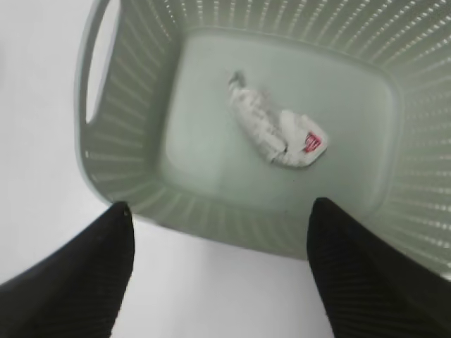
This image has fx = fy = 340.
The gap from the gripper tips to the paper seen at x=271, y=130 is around 11.0 centimeters.
